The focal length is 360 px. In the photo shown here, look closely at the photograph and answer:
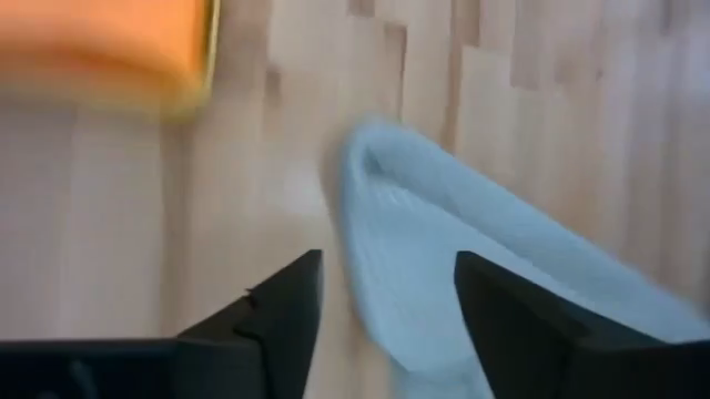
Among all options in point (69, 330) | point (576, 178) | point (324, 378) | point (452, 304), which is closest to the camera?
point (69, 330)

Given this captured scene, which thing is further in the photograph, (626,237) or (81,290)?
(626,237)

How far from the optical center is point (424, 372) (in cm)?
24.2

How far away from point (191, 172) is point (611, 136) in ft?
1.069

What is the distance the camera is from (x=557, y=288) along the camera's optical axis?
0.281 metres

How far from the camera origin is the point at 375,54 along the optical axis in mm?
229

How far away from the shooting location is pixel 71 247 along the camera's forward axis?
0.175m

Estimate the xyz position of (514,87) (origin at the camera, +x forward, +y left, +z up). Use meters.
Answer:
(0.266, -0.116, 0.087)

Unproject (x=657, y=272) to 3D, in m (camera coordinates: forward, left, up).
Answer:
(0.321, -0.271, -0.062)

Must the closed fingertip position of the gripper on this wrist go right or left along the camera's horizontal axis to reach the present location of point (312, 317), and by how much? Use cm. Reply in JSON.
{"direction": "left", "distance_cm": 2.1}

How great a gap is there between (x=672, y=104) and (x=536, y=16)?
171 mm

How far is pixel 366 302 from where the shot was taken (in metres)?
0.228

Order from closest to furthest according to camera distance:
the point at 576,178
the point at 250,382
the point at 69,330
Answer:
the point at 250,382
the point at 69,330
the point at 576,178

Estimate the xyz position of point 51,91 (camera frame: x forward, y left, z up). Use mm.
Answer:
(172, 148, 54)

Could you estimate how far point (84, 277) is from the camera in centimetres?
17.7

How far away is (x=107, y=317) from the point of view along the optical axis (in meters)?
0.180

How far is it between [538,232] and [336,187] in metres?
0.163

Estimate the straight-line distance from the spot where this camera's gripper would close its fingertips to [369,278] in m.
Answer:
0.122

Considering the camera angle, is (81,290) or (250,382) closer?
(250,382)

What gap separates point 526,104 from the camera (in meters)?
0.270

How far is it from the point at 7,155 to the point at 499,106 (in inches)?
11.36

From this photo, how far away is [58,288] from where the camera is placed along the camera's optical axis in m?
0.173

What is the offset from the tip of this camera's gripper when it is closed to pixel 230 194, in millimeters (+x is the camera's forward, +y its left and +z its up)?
(90, 81, 24)

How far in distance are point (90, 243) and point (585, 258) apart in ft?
1.114

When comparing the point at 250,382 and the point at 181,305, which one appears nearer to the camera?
the point at 250,382

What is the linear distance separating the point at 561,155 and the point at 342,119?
0.598ft

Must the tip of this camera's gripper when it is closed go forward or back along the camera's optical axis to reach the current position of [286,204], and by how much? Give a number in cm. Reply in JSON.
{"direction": "forward", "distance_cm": 10.1}
